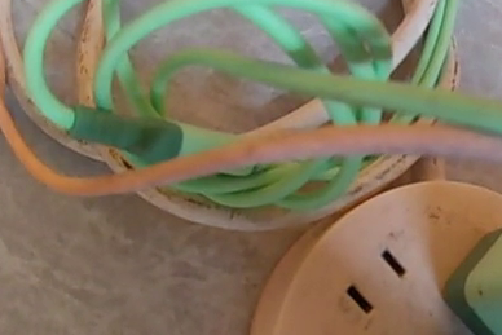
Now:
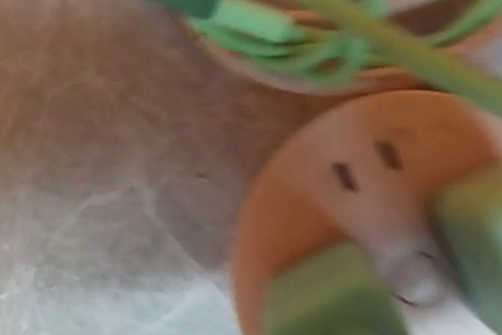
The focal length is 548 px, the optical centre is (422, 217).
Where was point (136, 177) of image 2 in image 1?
out of view
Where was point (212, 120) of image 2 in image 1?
[155, 287]
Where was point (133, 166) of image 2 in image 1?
out of view
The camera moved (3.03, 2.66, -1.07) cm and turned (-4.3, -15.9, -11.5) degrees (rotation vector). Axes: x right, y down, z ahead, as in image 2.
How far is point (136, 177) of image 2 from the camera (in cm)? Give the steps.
Match in image 1: out of view, so can't triangulate
Depth ≈ 14.9 cm
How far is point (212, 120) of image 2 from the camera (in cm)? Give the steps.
Match in image 1: (155, 287)
Lens distortion: too large to triangulate
Depth ≈ 15.4 cm
